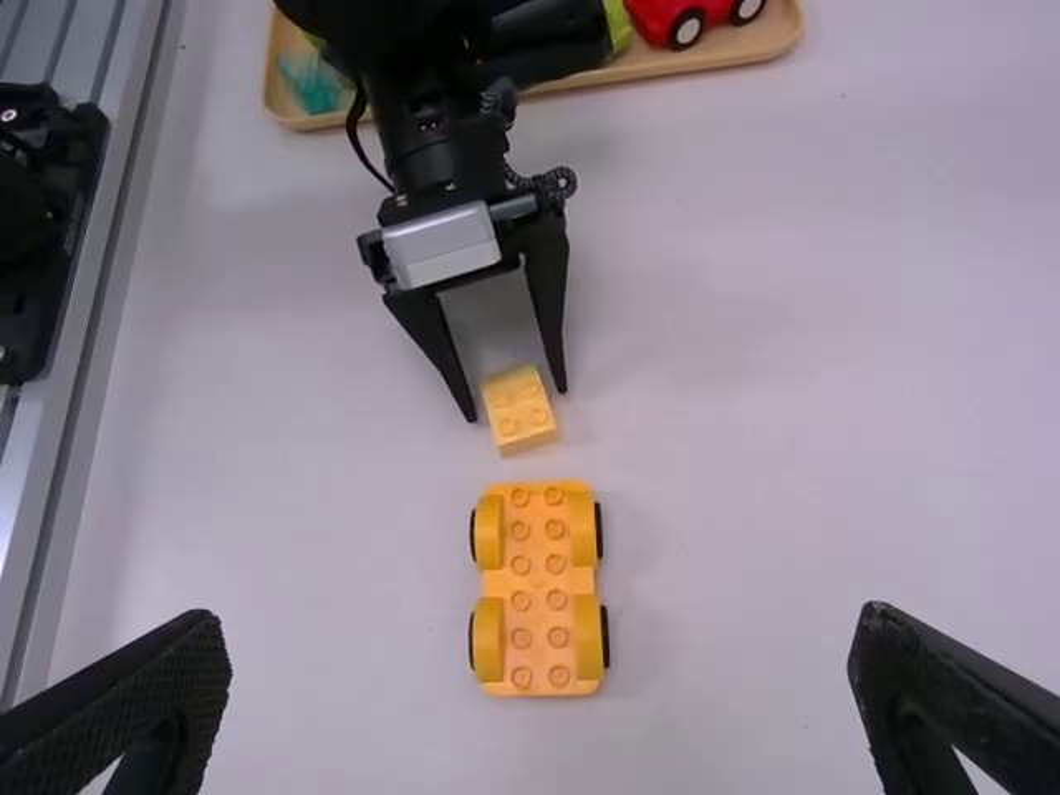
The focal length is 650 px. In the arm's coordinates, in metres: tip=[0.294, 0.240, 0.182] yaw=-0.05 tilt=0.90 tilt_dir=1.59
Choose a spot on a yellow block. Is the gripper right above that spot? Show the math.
Yellow block: pixel (517, 398)
Spot straight below the gripper: (578, 690)
Error right in the picture ≈ -0.027 m
Error up in the picture ≈ 0.138 m
Picture right, in the arm's axes = (cos(yaw), sin(yaw)) = (cos(-0.05), sin(-0.05)) = (0.999, -0.050)
Picture up, in the arm's axes = (-sin(yaw), cos(yaw)) = (0.050, 0.999)
Move = error right × picture right + error up × picture up = -0.027 × (0.999, -0.050) + 0.138 × (0.050, 0.999) = (-0.020, 0.139) m
Target = tip + move = (0.294, 0.240) + (-0.020, 0.139) = (0.274, 0.379) m
Distance to move = √((-0.020)² + 0.139²) = 0.140 m
Lined up (within 0.02 m)? 0.140 ≥ 0.02, so no
